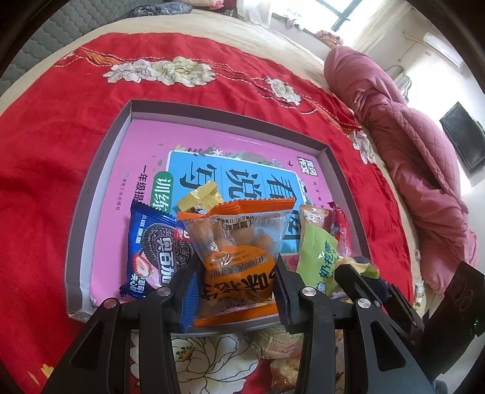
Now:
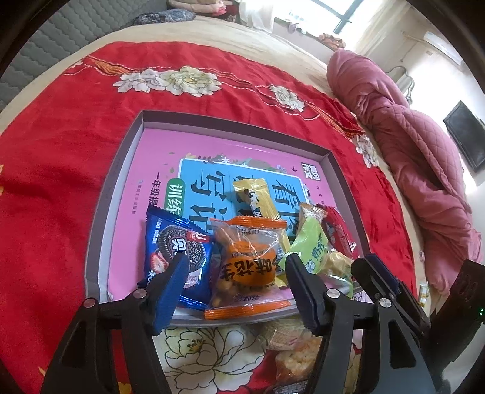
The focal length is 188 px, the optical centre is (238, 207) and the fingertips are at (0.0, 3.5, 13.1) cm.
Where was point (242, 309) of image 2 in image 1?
[233, 315]
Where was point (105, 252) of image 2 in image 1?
[88, 252]
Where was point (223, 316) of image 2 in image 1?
[213, 323]
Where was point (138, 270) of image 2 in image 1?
[121, 273]
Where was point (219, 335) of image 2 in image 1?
[209, 342]
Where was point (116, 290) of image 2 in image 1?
[99, 294]
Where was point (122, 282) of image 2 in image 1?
[105, 286]
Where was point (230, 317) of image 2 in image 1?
[220, 324]
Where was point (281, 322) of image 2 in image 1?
[277, 328]
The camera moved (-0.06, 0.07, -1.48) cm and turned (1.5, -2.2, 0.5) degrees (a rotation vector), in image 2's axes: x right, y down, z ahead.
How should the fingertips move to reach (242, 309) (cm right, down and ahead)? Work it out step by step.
Match in image 1: (233, 315)
Lens distortion: too large to triangulate
Depth by eye ≈ 13.0 cm
Right of the camera ≈ 0.3 cm
Down from the camera ≈ 7.8 cm
Offset = (right, down, depth) - fingertips = (0.3, 7.8, 13.0) - (0.0, 3.5, 13.1) = (0.3, 4.3, -0.1) cm
Between the fingers? no
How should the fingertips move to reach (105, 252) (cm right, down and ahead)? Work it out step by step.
Match in image 1: (88, 252)
Lens distortion: too large to triangulate
Depth by eye ≈ 12.7 cm
Right of the camera ≈ -11.3 cm
Down from the camera ≈ 3.8 cm
Offset = (right, down, depth) - fingertips = (-11.3, 3.8, 12.7) - (0.0, 3.5, 13.1) = (-11.3, 0.3, -0.4) cm
Between the fingers? no
